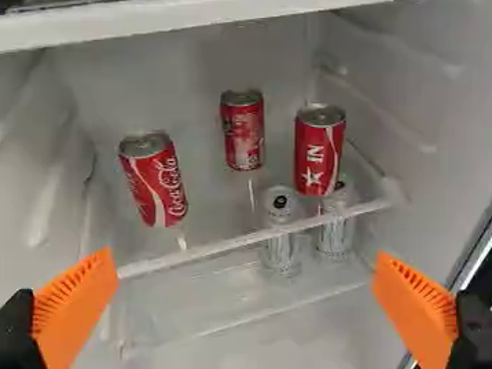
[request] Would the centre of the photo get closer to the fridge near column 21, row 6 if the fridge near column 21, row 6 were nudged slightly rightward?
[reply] yes
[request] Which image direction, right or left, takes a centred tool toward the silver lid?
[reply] right
